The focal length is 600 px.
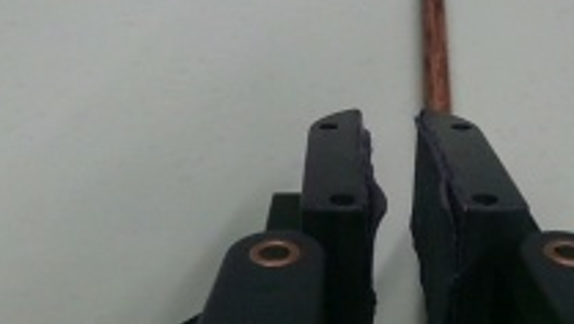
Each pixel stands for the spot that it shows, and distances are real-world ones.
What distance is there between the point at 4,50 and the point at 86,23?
0.020 m

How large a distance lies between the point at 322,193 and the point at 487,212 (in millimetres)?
23

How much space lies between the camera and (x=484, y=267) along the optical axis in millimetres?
81

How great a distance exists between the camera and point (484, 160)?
91 millimetres

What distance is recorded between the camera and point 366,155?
0.339ft

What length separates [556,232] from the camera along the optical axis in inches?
3.06

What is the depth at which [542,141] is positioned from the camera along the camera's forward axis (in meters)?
0.140

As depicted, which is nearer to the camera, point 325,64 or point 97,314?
point 97,314

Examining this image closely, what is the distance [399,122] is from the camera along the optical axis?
5.63 inches

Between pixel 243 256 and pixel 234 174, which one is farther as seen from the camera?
pixel 234 174

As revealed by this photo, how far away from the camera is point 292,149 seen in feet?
0.460

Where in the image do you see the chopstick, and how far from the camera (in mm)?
(435, 1), 158 mm

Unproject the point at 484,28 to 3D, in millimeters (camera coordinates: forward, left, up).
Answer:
(156, -53, 36)

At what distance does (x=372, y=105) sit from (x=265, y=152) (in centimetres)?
2.9

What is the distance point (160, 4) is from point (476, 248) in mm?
113

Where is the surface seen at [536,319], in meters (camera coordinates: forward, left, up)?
(0.068, -0.030, -0.019)

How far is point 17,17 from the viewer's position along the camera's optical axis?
0.159m
